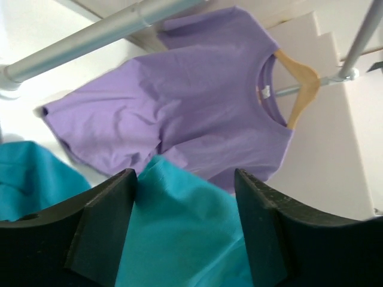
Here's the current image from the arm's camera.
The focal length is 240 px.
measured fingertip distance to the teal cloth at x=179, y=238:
4.3 centimeters
